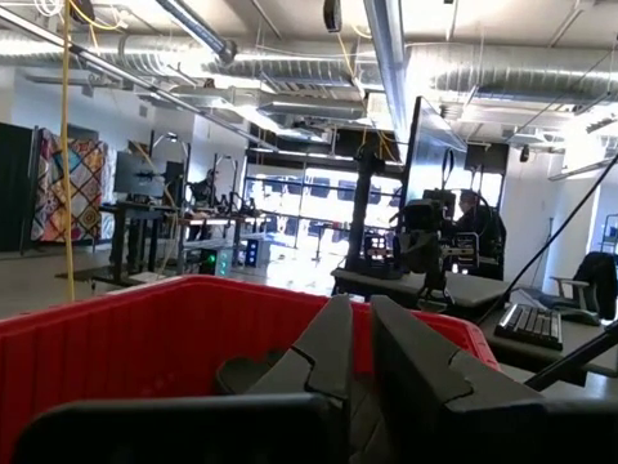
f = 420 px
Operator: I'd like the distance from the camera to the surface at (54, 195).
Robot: 5290mm
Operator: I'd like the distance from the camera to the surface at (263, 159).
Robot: 5874mm
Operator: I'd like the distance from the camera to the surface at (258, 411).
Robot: 35mm
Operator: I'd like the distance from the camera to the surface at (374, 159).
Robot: 1310mm
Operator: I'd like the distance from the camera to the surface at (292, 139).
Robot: 5850mm
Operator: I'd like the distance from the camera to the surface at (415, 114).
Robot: 1144mm
